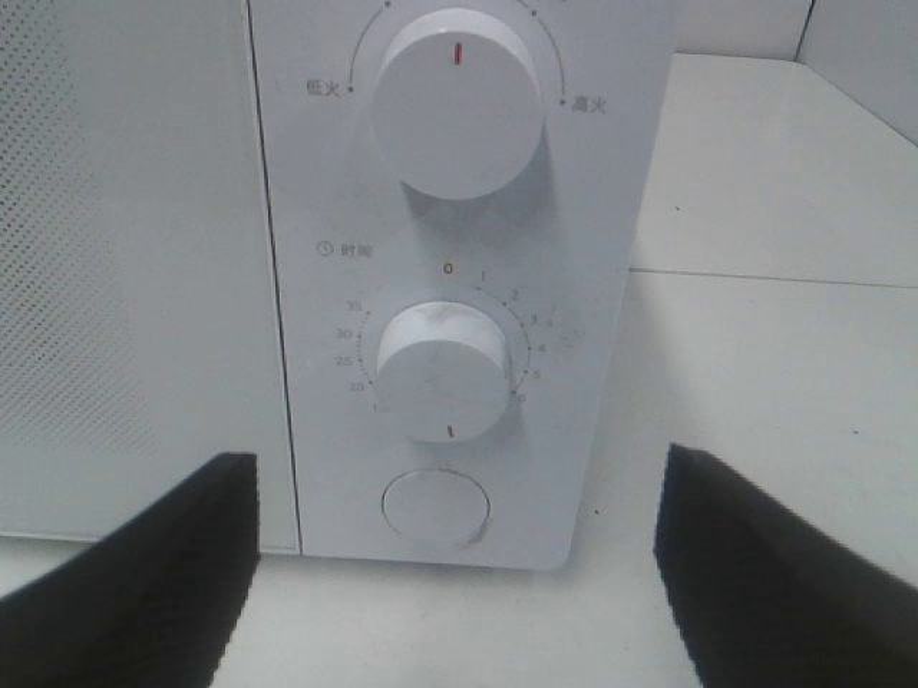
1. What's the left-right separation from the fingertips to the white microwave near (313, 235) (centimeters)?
From here, 3.6 cm to the left.
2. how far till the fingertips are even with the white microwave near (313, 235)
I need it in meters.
Roughly 0.080 m ahead of the tips.
